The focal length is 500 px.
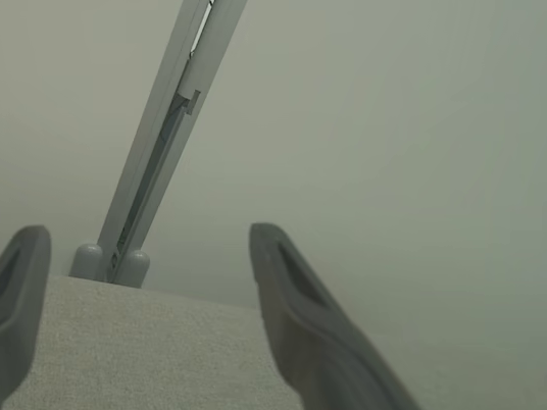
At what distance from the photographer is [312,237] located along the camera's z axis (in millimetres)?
836

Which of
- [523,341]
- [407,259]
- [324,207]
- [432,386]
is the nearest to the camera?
[432,386]

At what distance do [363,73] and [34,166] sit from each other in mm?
465

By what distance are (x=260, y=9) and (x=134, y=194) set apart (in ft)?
0.982

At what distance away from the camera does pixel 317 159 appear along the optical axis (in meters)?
0.767

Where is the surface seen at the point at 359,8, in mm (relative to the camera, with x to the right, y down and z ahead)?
(106, -251, 674)

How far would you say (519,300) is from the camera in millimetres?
1050

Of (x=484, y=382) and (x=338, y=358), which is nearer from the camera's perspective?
(x=338, y=358)

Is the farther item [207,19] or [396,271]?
[396,271]

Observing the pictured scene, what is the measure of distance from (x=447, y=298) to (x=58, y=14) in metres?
0.816

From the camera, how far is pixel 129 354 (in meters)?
0.368

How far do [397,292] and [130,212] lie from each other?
503 mm

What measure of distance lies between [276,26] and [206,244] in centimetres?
33.7

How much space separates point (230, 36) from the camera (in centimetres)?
63.7

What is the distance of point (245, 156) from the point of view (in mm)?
729

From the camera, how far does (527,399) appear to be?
623 mm

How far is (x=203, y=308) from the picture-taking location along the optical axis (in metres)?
0.488

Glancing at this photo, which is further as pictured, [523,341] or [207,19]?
[523,341]

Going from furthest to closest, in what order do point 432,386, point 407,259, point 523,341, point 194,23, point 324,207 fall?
point 523,341
point 407,259
point 324,207
point 194,23
point 432,386

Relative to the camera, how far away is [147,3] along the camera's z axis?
0.574 metres

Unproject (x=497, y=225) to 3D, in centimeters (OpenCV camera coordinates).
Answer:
(36.7, 3.5, 93.8)

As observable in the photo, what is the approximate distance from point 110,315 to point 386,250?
0.585 meters

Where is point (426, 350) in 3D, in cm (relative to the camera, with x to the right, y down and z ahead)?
(17.1, 16.9, 62.8)
